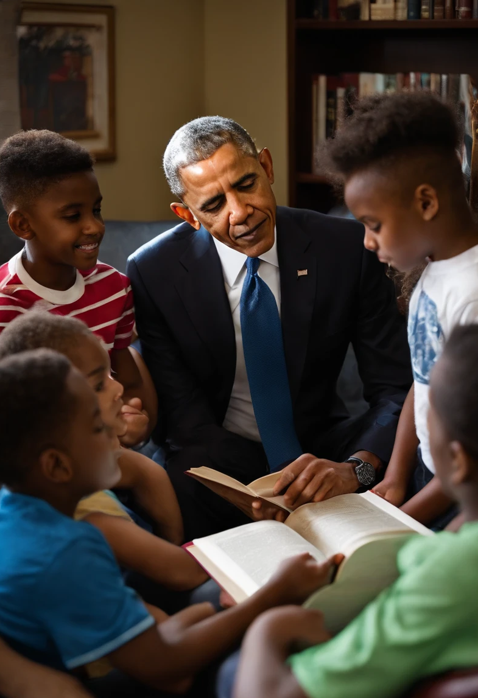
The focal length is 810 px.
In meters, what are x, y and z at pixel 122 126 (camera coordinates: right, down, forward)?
(-0.45, -0.86, 3.10)

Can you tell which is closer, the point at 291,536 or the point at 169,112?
the point at 291,536

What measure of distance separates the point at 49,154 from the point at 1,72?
1085 millimetres

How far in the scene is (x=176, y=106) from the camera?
3259 millimetres

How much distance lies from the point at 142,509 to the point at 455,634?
897mm

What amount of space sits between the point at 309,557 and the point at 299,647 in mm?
179

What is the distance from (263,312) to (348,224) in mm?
341

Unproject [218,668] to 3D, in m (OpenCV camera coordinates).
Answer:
(-0.03, 0.48, 1.22)

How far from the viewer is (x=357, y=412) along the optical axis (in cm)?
237

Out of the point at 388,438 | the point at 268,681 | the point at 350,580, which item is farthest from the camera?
the point at 388,438

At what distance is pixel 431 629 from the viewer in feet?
3.12

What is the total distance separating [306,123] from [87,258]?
5.09 ft

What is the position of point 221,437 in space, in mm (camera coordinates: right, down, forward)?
(-41, 214, 1953)

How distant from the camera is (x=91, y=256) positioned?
1815 millimetres

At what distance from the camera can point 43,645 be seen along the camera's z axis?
118 cm

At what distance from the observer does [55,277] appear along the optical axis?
1856 millimetres

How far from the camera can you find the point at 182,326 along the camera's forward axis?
6.65ft

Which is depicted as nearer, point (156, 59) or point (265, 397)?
point (265, 397)

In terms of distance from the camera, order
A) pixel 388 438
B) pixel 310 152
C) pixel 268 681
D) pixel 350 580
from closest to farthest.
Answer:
pixel 268 681
pixel 350 580
pixel 388 438
pixel 310 152

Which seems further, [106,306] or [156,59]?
[156,59]

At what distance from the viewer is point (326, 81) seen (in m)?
3.03

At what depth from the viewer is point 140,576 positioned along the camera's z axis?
149 cm

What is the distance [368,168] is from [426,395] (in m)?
0.40
